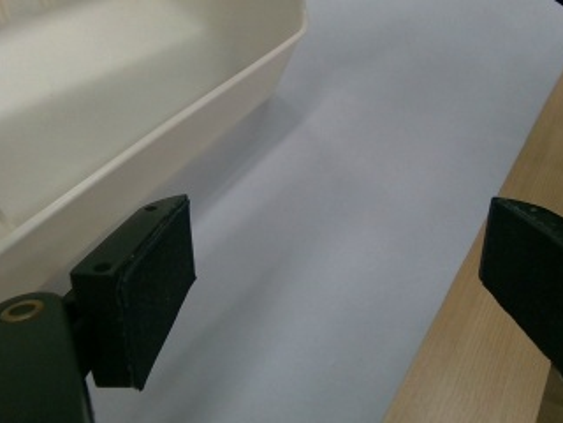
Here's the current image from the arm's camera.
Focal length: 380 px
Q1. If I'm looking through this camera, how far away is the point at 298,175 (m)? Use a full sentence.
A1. In camera coordinates, the point at 298,175 has a depth of 0.208 m.

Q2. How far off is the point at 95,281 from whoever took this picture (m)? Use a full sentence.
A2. Along the camera's viewing axis, the point at 95,281 is 0.069 m out.

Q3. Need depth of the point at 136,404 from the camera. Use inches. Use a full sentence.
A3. The camera sees the point at 136,404 at a depth of 5.5 in.

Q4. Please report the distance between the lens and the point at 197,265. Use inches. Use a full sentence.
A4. The estimated depth of the point at 197,265 from the camera is 6.7 in.

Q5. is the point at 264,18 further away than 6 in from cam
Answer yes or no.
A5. Yes.

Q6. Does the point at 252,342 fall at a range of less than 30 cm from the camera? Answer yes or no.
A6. Yes.

